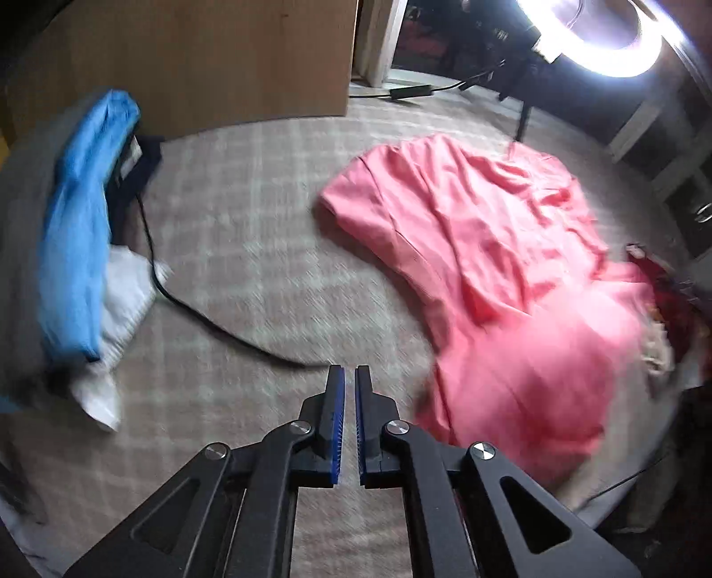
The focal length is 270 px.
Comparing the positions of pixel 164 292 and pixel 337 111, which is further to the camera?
pixel 337 111

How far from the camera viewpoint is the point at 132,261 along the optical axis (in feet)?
0.543

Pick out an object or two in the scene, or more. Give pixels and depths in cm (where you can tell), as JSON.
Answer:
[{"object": "round desk", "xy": [232, 231], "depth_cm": 21.8}, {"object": "large salmon-pink cloth garment", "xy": [489, 248], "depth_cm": 23.2}, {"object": "bright ring light", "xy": [600, 40]}, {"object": "thin black cable", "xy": [210, 324]}, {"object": "blue garment", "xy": [75, 222]}]

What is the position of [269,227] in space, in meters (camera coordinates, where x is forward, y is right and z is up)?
(0.223, -0.071, 0.062)

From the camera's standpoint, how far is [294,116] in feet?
0.960

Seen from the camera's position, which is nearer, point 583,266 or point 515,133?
point 583,266

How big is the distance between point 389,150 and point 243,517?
0.302 m

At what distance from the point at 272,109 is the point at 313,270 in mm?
239

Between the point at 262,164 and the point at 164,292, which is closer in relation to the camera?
the point at 164,292

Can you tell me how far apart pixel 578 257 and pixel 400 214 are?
0.886 feet

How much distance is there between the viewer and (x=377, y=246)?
0.222 metres

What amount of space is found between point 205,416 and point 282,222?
0.557 ft

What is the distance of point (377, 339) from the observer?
196mm

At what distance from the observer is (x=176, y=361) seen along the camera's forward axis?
0.553 feet

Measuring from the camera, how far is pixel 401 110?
0.344m

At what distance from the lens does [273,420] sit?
0.164m

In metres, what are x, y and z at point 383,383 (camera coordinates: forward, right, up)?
(0.184, 0.023, -0.060)

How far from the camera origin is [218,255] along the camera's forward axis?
207 mm
